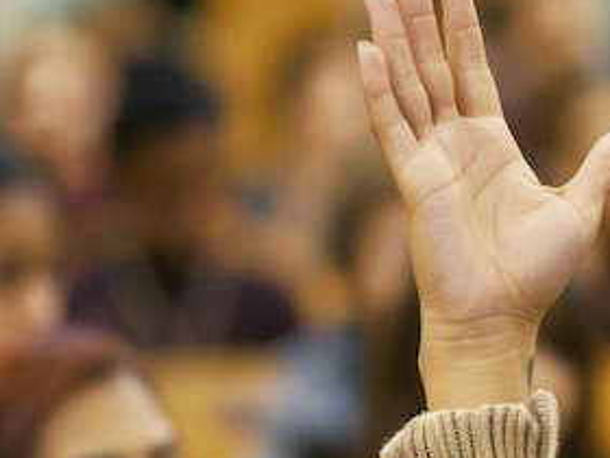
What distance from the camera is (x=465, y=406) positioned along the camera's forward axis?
3060mm

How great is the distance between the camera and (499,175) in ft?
10.4

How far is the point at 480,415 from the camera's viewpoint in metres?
3.01

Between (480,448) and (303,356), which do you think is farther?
(303,356)

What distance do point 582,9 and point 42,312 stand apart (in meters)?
6.80

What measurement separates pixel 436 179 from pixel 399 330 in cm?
222

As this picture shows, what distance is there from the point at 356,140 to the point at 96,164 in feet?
3.66

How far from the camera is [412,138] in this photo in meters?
3.17

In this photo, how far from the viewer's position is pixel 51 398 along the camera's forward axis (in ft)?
13.5

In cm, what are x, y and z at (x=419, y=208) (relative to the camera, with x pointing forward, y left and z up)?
(313, -9, 2)

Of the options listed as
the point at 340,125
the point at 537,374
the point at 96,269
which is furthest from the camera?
the point at 340,125

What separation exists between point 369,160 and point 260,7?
7245 mm

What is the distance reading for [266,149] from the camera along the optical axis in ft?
48.3

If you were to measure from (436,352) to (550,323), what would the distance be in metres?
2.25

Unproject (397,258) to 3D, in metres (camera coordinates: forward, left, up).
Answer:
(7.00, -0.17, -0.05)

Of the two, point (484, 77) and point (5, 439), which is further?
point (5, 439)

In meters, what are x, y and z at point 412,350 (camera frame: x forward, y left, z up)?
(5.28, -0.15, -0.17)

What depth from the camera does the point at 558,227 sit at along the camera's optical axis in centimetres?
311

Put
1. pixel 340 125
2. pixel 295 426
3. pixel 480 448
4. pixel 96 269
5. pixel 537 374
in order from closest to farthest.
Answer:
1. pixel 480 448
2. pixel 537 374
3. pixel 295 426
4. pixel 96 269
5. pixel 340 125

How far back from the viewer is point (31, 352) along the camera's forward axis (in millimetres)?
4207

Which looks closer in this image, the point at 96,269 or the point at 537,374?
the point at 537,374

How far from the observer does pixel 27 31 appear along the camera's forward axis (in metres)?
13.6

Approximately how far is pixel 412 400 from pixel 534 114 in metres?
4.83
